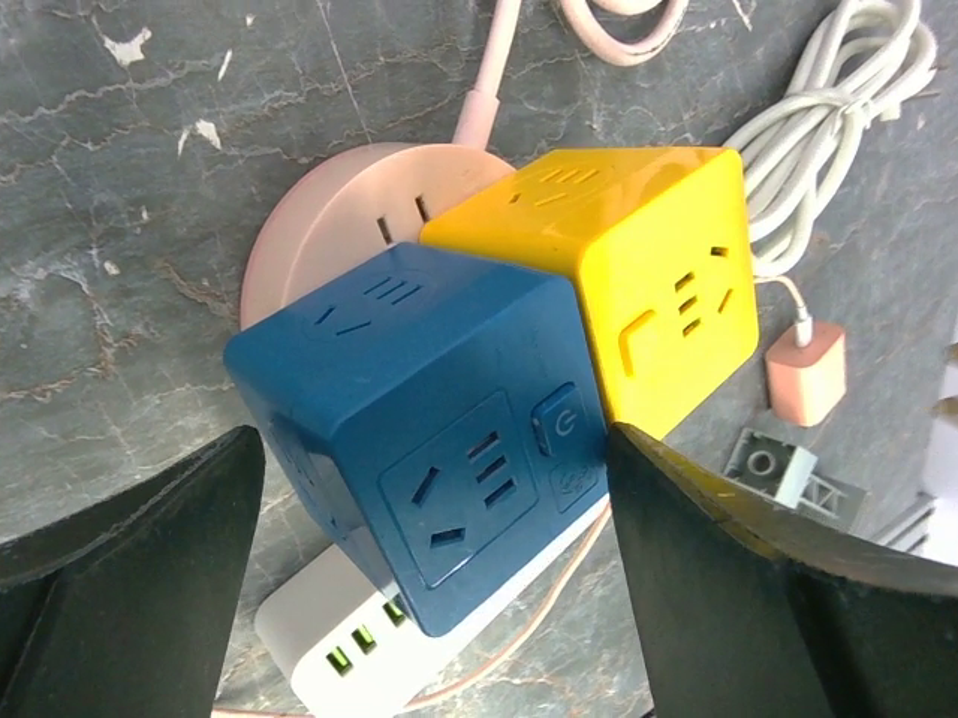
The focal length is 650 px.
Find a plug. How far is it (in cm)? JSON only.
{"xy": [806, 367], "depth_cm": 33.6}
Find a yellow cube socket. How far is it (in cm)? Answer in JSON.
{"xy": [617, 217], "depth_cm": 13.6}
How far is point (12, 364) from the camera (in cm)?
15.3
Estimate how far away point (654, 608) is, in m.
0.116
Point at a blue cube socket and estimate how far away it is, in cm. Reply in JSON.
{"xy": [413, 374], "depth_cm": 11.4}
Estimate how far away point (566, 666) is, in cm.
32.0
